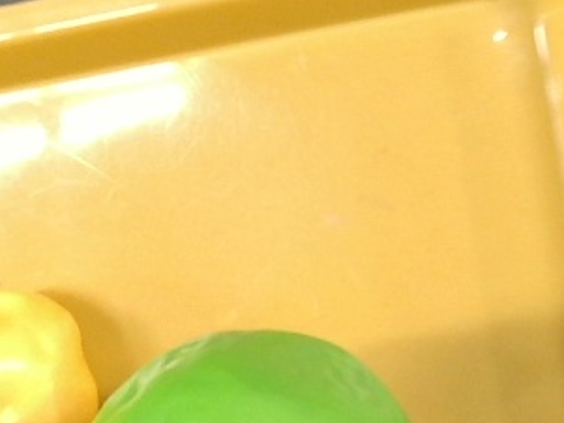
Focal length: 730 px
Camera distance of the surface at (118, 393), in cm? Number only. 15.2
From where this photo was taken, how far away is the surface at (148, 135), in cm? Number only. 29.7
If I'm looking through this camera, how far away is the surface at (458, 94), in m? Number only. 0.290
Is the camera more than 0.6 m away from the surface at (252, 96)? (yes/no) No.
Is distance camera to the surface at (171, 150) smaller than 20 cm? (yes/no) No.
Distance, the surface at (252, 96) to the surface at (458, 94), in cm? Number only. 8.2
